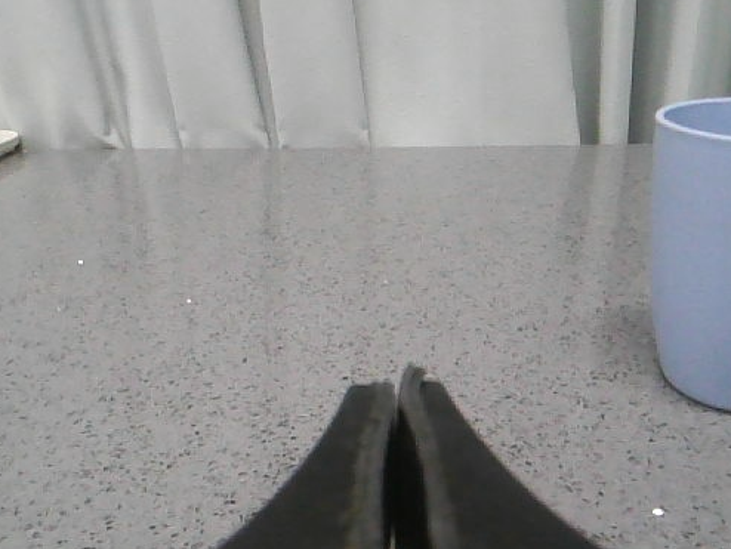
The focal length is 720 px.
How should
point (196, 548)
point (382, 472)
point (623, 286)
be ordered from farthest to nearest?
point (623, 286) → point (196, 548) → point (382, 472)

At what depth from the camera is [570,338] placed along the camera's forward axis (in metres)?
0.330

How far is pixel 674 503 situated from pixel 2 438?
239 millimetres

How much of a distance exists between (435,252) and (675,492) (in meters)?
0.225

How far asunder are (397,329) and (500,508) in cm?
26.6

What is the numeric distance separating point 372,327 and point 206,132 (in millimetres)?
416

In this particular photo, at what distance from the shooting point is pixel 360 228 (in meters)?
0.479

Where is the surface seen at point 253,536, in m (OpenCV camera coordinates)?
(-0.011, 0.026, 0.074)

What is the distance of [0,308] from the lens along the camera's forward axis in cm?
39.0

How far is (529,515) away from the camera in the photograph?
77mm

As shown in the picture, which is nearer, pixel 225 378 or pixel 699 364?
pixel 699 364

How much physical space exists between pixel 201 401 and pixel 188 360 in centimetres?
3.7

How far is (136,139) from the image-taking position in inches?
28.19

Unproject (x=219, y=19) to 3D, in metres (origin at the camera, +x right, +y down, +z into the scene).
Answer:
(-0.129, -0.226, 0.649)

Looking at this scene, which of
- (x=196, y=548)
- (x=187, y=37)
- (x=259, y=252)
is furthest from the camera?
(x=187, y=37)

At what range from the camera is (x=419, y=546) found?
8.6 cm

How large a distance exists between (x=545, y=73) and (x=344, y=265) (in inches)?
13.09

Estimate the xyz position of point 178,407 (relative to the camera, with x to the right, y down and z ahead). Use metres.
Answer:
(-0.074, 0.053, 0.293)

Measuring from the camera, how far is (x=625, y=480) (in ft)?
0.788

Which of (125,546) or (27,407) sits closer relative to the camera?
(125,546)

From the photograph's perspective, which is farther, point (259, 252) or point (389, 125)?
point (389, 125)

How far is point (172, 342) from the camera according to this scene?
1.126ft

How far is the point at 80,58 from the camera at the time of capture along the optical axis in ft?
2.250
